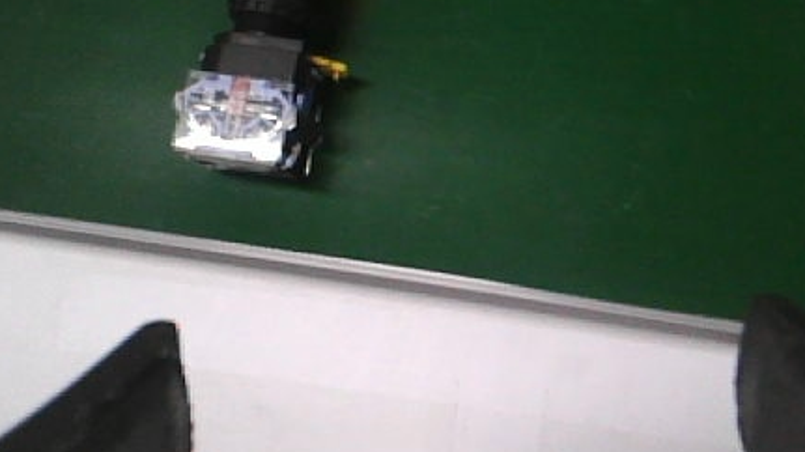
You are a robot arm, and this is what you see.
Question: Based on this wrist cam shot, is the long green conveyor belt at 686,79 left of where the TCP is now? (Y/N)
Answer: N

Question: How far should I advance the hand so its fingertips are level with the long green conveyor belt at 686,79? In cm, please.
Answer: 16.0 cm along the approach axis.

